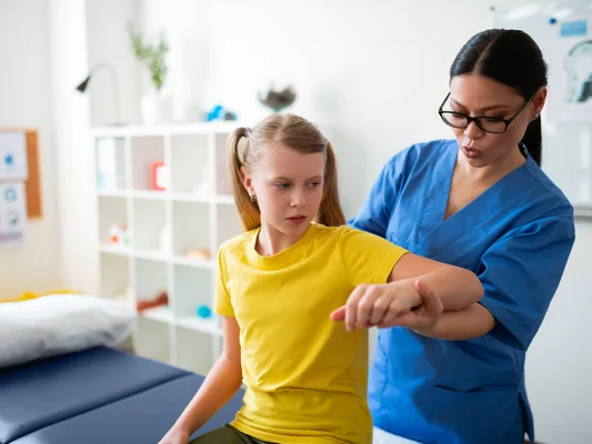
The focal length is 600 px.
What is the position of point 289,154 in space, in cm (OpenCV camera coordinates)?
(-1, -12, 106)

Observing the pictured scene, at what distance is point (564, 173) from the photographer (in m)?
2.10

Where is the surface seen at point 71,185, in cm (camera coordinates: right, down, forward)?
(-133, -21, 355)

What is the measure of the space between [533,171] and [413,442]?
0.61m

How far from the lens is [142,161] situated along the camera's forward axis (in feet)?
10.2

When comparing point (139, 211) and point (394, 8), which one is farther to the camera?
point (139, 211)

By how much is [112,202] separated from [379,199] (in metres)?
2.33

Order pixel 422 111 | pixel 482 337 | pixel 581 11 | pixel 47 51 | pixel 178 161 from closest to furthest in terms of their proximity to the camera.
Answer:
pixel 482 337 → pixel 581 11 → pixel 422 111 → pixel 178 161 → pixel 47 51

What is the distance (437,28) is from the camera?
2.30m

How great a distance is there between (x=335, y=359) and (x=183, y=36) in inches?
101

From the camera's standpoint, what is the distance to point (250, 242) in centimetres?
120

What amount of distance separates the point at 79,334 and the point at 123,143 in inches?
56.2

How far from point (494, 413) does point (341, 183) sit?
1.57 meters

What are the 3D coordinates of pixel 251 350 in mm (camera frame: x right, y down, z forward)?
(-84, 243, 1142)

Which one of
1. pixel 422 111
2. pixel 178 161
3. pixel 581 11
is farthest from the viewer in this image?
pixel 178 161

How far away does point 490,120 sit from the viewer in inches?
41.0

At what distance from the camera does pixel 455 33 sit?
2253 millimetres

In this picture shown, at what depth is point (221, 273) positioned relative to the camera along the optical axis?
1.22 m

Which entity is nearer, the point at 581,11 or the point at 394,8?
the point at 581,11

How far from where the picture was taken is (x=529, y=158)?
118 centimetres

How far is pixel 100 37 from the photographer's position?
11.0ft

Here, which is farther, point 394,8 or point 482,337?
point 394,8

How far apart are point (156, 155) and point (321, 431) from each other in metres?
2.37
